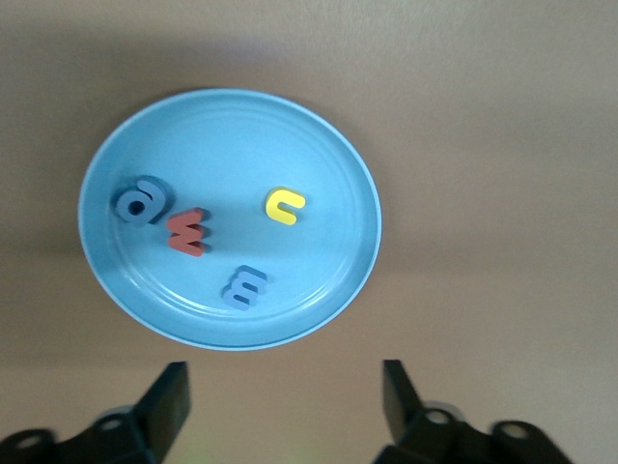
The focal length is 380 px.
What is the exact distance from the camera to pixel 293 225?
27.1cm

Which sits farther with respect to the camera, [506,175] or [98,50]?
[506,175]

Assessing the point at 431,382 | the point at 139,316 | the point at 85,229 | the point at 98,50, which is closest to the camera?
the point at 98,50

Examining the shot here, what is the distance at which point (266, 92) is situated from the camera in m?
0.23

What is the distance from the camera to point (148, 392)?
12.4 centimetres

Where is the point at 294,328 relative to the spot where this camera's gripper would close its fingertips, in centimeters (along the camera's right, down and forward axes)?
(-0.2, 1.6, 13.5)

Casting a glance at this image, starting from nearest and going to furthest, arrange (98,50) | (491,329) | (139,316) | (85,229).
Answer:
(98,50) → (85,229) → (139,316) → (491,329)

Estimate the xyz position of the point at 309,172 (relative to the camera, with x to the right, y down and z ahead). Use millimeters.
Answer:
(-1, -41, 252)

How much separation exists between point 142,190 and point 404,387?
19.8cm

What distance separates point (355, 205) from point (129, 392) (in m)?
0.27

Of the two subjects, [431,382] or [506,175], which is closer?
[506,175]

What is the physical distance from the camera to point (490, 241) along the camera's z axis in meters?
0.30

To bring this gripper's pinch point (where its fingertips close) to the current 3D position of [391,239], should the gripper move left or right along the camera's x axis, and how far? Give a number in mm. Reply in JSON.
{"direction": "right", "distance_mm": 74}

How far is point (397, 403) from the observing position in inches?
4.89

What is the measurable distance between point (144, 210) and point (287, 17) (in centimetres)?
14.9

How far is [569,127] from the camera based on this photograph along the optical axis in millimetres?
264

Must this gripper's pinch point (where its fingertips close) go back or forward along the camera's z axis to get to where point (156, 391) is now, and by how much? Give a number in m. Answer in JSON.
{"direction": "back", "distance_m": 0.038}

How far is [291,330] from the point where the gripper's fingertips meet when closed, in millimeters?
137

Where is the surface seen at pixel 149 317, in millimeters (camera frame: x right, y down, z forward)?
(-121, 63, 278)

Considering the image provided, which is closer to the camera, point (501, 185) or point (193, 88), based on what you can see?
point (193, 88)

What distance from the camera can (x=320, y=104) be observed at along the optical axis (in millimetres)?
239

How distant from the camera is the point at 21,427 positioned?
347 mm

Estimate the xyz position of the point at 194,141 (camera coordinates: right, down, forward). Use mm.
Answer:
(-73, -57, 233)

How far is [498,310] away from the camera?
1.118 ft

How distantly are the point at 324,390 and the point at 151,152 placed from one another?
26.9 cm

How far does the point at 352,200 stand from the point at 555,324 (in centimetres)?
25.4

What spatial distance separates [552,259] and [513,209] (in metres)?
0.07
